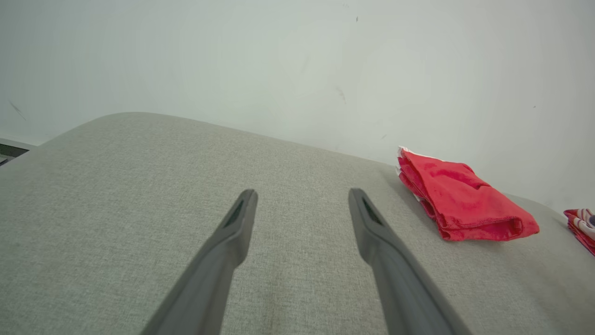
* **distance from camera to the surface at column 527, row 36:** 51.9 centimetres
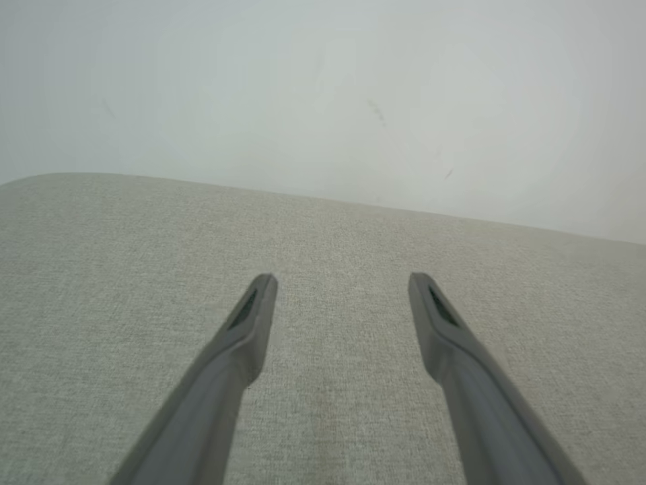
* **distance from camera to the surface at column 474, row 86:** 50.9 centimetres
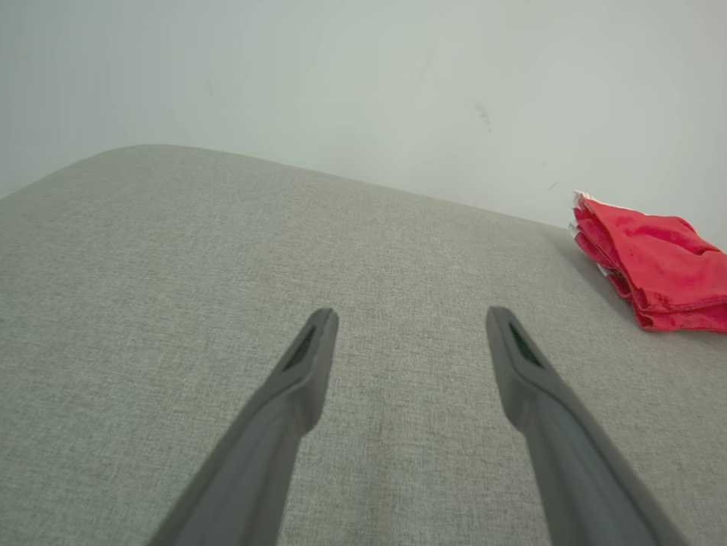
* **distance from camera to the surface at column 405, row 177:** 62.0 centimetres
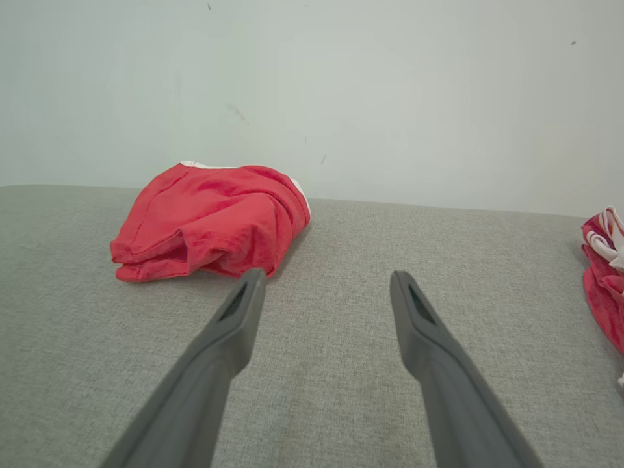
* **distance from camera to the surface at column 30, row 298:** 24.9 centimetres
